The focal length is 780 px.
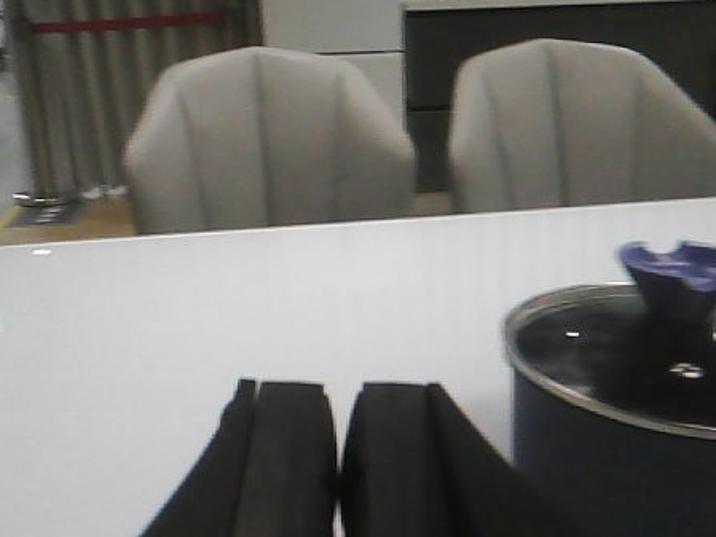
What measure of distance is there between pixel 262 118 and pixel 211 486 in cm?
133.4

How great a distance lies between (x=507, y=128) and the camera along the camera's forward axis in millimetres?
1379

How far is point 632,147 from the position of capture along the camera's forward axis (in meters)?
1.391

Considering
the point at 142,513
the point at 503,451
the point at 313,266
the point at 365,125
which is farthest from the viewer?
the point at 365,125

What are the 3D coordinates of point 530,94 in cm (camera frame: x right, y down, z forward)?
(30.7, -31.1, 139.6)

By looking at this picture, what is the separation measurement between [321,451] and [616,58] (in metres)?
1.436

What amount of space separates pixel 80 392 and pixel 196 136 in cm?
83.8

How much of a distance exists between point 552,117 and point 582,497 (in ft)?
3.717

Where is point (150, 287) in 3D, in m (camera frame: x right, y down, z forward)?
(-0.197, 0.018, 0.743)

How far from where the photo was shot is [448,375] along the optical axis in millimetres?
570

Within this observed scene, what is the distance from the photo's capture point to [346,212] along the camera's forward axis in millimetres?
1364

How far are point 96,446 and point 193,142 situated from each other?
35.68 inches

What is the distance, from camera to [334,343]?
0.624 m

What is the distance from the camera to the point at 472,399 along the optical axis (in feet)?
1.765

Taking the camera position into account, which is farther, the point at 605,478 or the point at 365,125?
the point at 365,125

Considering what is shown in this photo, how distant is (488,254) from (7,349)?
0.462 meters

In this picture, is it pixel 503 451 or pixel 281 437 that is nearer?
pixel 281 437

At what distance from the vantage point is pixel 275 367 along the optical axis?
588mm

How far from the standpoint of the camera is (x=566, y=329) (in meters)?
0.428

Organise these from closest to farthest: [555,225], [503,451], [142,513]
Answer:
1. [142,513]
2. [503,451]
3. [555,225]

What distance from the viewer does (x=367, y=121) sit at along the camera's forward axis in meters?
1.325

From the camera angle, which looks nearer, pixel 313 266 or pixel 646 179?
pixel 313 266

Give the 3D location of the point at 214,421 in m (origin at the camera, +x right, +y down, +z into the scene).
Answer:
(-0.095, 0.101, 0.518)
